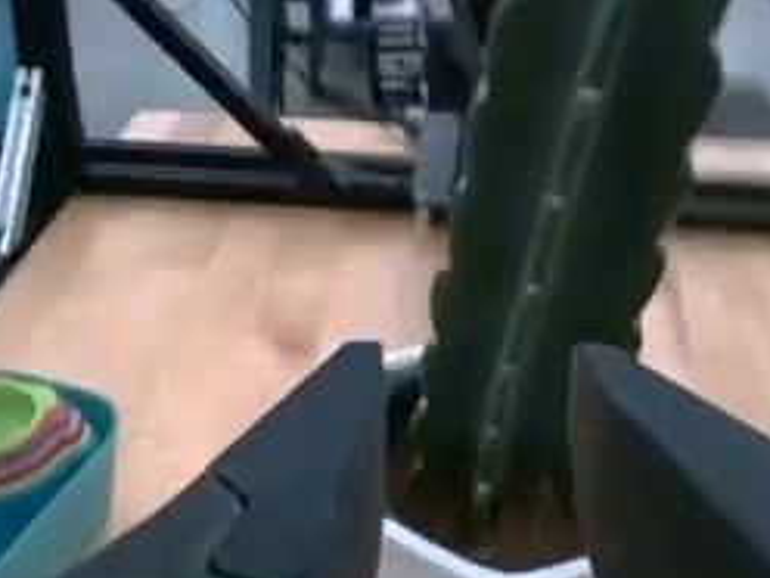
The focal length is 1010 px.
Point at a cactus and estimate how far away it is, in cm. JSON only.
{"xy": [603, 79], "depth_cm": 26.3}
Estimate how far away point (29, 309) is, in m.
0.69
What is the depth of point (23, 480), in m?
0.46
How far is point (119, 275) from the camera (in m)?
0.73
